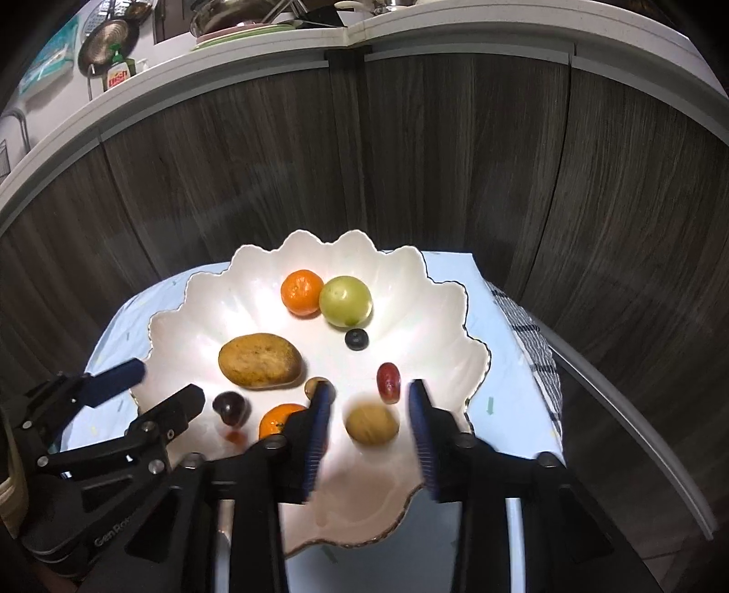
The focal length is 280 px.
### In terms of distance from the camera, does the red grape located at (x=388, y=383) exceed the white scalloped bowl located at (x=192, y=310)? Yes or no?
No.

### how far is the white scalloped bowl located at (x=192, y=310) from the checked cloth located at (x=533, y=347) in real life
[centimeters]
Approx. 34.7 cm.

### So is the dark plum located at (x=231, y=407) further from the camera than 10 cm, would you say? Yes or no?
Yes.

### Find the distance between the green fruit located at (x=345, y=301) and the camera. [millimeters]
Approx. 244 mm.

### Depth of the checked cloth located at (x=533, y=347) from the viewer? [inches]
Approx. 9.7 in.

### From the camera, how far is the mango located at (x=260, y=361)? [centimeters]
Approx. 21.3 cm.

